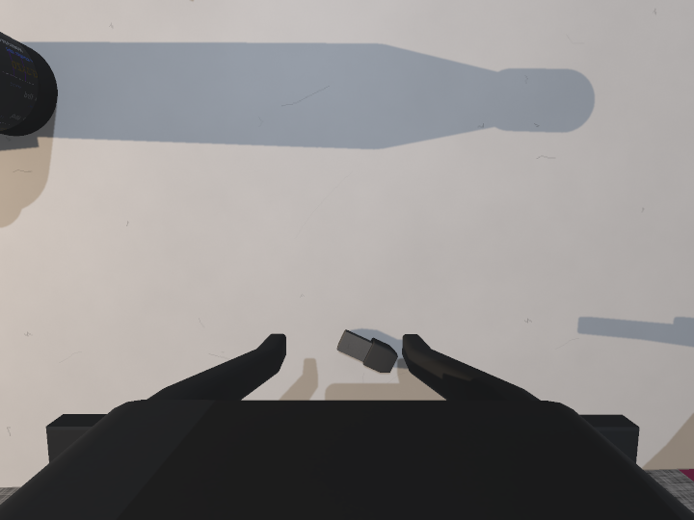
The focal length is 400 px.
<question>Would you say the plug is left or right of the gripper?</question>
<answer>right</answer>
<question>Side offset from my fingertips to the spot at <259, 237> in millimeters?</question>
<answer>left: 52mm</answer>
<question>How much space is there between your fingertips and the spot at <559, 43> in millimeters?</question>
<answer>214mm</answer>
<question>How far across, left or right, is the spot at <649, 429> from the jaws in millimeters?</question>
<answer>right: 197mm</answer>
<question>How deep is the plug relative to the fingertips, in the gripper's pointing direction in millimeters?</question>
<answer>75mm</answer>
